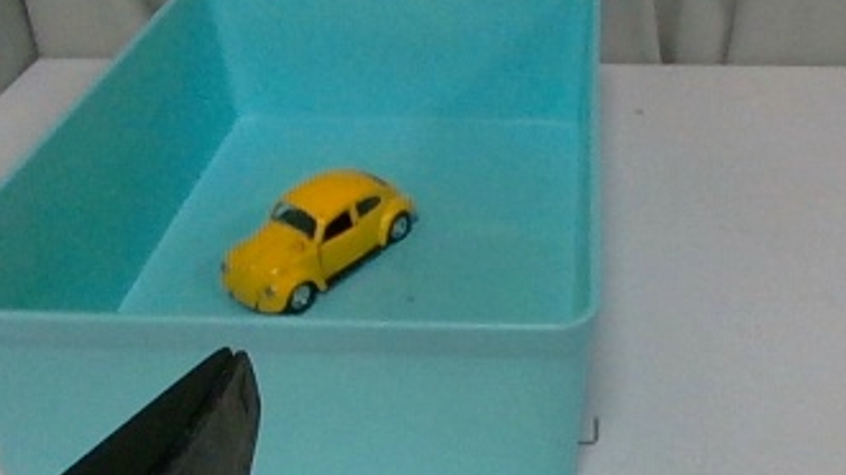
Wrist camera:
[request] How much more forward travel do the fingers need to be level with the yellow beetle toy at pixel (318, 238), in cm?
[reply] It's 31.1 cm.
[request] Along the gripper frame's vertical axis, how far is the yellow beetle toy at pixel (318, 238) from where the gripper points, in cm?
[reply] For the arm to point straight at the yellow beetle toy at pixel (318, 238), its up/down shift in the gripper's own frame is 20.7 cm down.
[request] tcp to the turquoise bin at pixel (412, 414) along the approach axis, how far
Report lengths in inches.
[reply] Approximately 7.2 in.
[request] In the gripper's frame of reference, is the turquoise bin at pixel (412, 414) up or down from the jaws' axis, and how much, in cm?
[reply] The TCP, moving up or down in the gripper frame to center on the turquoise bin at pixel (412, 414), needs to go 19.0 cm down.
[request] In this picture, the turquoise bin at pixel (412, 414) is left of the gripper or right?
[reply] Looks like left.
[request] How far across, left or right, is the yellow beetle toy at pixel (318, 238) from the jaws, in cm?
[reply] Roughly 12.0 cm left for the yellow beetle toy at pixel (318, 238).
